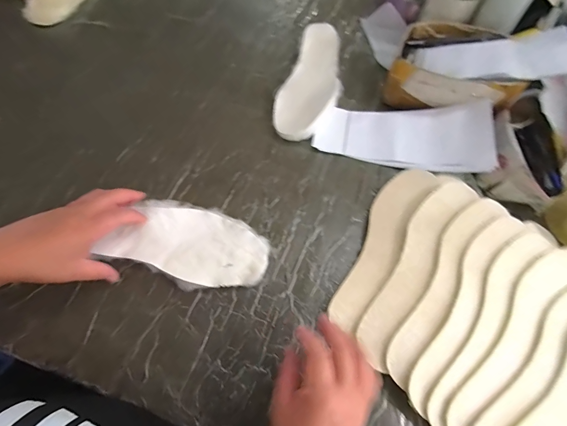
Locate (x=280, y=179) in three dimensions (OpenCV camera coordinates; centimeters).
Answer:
(-0.5, -5.1, 48.3)

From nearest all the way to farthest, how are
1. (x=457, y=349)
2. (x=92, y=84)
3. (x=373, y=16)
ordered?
(x=457, y=349)
(x=92, y=84)
(x=373, y=16)

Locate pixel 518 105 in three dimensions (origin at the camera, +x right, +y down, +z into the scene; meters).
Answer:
(0.355, -0.162, 0.477)

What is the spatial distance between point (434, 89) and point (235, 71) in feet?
1.127

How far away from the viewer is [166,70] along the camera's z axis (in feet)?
1.906

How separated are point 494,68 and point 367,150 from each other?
0.207m

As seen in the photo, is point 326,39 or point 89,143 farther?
point 326,39

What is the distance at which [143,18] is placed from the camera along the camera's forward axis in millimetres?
620

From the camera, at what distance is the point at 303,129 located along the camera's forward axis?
0.498m

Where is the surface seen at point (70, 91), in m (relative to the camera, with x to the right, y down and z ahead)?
(-0.372, -0.212, 0.550)

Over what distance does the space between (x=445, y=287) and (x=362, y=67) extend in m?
0.432

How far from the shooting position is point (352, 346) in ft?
0.996

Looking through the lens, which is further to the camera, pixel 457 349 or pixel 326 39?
pixel 326 39

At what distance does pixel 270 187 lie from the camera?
47.6cm

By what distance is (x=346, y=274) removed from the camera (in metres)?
0.409

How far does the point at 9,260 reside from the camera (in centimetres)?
30.6

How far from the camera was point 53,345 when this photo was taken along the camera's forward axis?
35.7cm

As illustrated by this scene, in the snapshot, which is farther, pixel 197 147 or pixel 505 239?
pixel 197 147

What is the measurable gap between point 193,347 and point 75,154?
0.349 metres

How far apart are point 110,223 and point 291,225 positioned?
0.225m

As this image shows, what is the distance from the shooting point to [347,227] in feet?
1.466

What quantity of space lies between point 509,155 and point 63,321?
0.615 m

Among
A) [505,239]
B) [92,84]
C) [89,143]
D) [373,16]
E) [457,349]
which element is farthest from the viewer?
[373,16]
